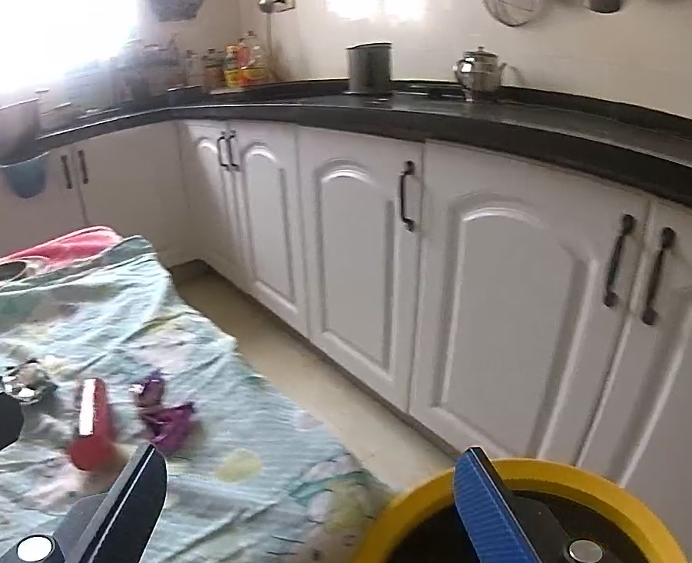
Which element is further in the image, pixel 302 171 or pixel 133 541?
pixel 302 171

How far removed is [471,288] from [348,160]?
14.43 inches

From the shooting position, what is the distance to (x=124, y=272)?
606 mm

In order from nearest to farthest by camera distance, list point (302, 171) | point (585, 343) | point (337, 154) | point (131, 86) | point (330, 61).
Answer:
point (585, 343), point (337, 154), point (302, 171), point (330, 61), point (131, 86)

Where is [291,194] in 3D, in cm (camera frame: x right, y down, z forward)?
(-13.3, -21.6, 115.7)

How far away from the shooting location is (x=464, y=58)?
1.069 metres

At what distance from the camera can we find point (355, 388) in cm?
125.1

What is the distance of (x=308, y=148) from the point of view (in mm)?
1039

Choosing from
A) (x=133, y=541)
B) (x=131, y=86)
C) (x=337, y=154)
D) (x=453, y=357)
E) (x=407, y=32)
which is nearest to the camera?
(x=133, y=541)

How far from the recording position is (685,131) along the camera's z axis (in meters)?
0.804

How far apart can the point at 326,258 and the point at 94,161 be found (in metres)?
1.003

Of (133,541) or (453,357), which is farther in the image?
(453,357)

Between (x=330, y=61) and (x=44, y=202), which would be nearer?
(x=44, y=202)

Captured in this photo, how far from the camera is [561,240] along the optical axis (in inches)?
23.91

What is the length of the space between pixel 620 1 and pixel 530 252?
2.448 ft

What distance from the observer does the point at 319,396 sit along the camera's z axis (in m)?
1.230

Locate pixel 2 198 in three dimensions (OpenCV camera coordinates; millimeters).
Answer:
(-1176, -325, 1306)

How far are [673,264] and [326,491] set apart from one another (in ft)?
1.574

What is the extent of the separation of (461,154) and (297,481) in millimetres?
571

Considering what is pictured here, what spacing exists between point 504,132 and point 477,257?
0.700 feet

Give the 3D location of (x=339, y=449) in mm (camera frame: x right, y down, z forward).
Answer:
(-4, 120, 324)

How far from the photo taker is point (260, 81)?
190.6 cm

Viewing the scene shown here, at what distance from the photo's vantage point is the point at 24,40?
1561 mm
